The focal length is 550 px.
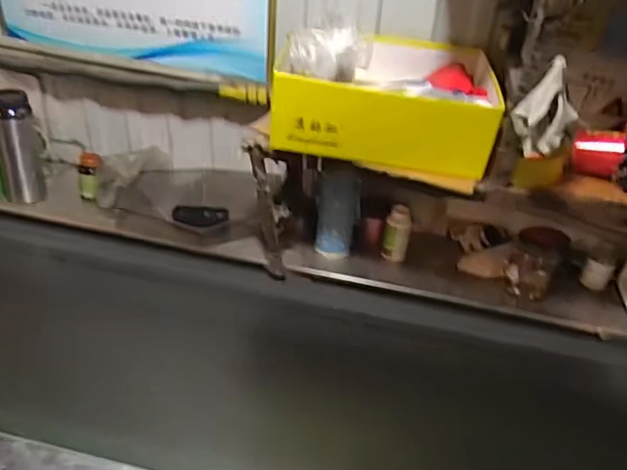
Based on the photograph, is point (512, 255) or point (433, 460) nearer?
point (433, 460)

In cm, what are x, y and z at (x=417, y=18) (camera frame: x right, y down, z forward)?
(18.4, -38.4, 98.0)

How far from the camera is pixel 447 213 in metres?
1.172

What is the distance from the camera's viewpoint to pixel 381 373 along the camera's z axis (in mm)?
829

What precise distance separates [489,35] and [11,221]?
981 millimetres

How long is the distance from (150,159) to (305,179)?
0.337 meters

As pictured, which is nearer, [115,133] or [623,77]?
[623,77]

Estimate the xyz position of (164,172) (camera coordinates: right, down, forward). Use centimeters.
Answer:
(-32.9, -13.9, 122.1)

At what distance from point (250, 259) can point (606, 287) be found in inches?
27.15

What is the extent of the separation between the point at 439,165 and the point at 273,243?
342 millimetres

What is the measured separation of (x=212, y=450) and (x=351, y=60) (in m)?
0.688

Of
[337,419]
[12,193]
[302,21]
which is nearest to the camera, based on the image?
[337,419]

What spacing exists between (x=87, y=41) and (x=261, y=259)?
57.7 centimetres

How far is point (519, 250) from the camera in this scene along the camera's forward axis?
3.314 ft

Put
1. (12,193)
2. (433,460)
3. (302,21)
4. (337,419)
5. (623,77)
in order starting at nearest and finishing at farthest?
(433,460)
(337,419)
(623,77)
(302,21)
(12,193)

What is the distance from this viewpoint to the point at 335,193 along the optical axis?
1.036 m

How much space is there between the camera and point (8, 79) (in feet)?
3.947

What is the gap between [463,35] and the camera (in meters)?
0.985

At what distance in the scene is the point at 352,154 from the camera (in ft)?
2.757

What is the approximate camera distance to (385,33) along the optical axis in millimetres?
1005

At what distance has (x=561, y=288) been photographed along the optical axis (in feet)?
3.294

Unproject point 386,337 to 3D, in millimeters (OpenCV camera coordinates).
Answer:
(115, 162, 870)

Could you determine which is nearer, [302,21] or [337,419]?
[337,419]
